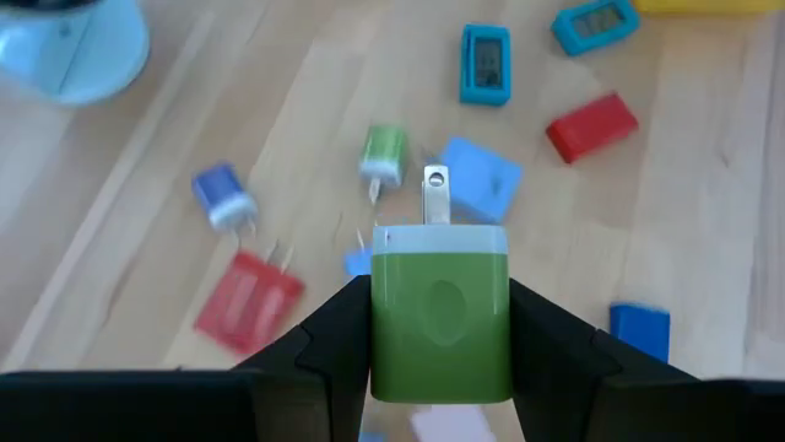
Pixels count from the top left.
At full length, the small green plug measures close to 4.9 cm.
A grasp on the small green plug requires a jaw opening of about 3.0 cm.
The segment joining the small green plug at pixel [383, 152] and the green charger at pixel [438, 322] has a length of 19.8 cm.
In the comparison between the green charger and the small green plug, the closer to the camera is the green charger.
